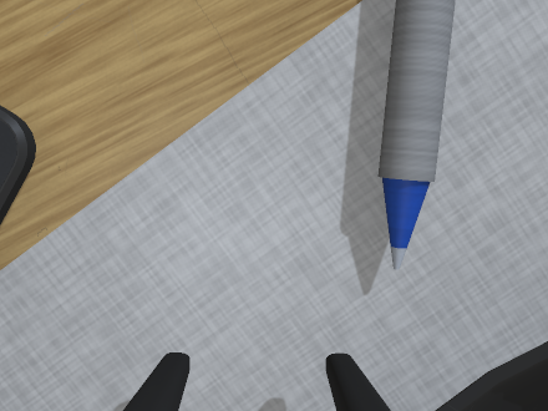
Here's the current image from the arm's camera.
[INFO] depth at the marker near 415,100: 13 cm
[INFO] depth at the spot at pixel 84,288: 15 cm
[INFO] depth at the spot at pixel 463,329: 15 cm
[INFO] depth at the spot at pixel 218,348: 15 cm
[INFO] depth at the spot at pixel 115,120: 14 cm
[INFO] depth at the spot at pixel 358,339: 15 cm
